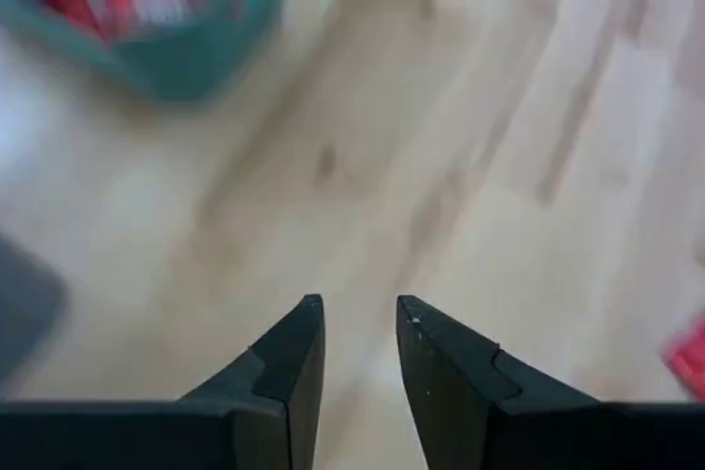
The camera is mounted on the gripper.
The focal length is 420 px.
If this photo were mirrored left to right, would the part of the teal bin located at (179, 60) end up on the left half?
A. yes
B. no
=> B. no
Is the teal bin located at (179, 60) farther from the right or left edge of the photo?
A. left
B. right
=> B. right
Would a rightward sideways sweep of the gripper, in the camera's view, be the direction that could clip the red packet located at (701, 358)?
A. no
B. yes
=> B. yes
